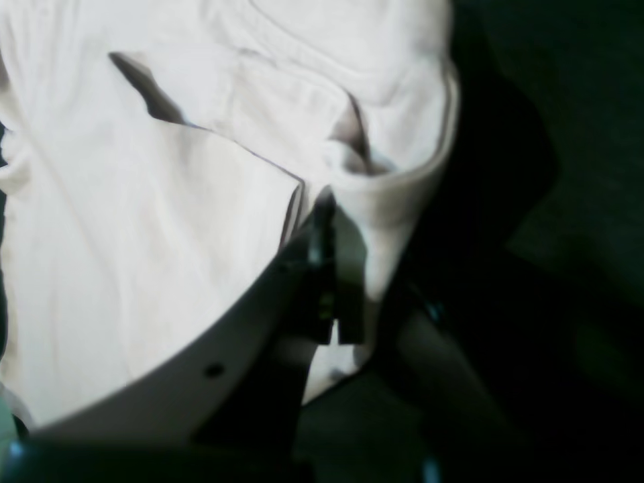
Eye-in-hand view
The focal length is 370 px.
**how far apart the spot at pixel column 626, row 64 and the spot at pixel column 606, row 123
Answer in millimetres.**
12 mm

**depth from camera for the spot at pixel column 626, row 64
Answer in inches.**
2.7 in

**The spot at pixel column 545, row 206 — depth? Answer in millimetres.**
82 mm

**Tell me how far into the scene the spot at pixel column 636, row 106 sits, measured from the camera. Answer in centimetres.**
6.8 cm

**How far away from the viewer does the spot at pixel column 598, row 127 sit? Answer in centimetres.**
7.3 cm

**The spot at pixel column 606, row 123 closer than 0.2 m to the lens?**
Yes

